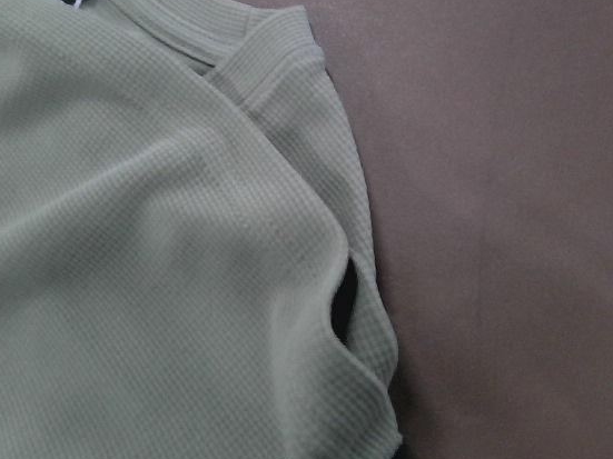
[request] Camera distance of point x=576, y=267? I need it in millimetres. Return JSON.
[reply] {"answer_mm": 153}
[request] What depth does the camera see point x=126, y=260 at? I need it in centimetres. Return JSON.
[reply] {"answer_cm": 17.8}
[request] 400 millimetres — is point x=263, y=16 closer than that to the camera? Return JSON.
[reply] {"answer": true}
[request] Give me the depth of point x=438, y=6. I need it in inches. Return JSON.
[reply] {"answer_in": 6.8}
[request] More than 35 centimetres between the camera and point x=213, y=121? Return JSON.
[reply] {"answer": false}
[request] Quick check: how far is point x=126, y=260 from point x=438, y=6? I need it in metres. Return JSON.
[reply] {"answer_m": 0.138}
